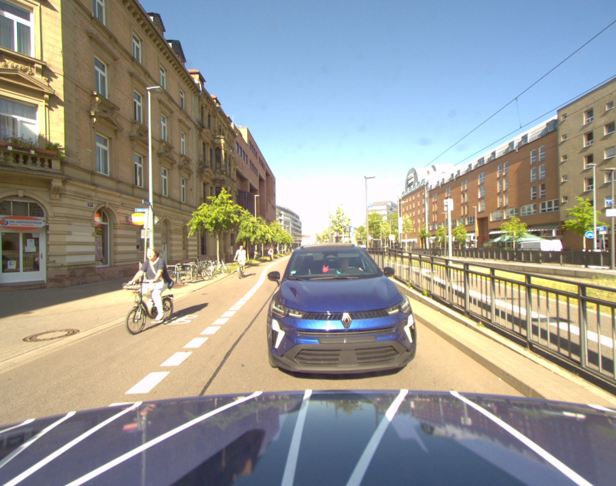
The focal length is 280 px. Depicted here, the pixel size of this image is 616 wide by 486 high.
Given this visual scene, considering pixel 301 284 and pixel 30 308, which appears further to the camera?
pixel 30 308

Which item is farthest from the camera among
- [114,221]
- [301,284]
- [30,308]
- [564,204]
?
[564,204]

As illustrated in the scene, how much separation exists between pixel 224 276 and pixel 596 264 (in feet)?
65.8

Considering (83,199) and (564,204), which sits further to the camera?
(564,204)

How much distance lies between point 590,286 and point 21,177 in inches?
836

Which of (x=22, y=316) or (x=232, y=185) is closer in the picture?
(x=22, y=316)

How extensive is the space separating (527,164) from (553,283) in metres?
44.5

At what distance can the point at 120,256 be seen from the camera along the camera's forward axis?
50.3ft

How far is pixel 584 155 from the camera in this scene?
34.8 m

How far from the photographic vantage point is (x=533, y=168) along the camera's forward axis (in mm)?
44028

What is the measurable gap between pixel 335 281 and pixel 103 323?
585 centimetres

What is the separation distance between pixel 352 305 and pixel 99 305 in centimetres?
920

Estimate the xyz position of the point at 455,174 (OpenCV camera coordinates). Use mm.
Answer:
(35195, -16190, 67803)

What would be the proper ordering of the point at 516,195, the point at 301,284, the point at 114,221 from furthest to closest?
the point at 516,195 → the point at 114,221 → the point at 301,284

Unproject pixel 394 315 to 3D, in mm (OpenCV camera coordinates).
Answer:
(932, 795, 3058)

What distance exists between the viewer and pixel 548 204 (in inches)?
1621

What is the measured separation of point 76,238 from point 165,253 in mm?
8295

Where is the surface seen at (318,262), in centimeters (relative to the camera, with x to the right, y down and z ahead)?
(17, 31, 453)

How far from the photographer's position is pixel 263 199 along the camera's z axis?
63415 millimetres

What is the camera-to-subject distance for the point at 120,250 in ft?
50.4

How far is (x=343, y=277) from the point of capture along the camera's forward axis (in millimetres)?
4992

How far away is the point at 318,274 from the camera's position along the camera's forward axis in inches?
238

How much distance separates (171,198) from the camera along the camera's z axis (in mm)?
20887
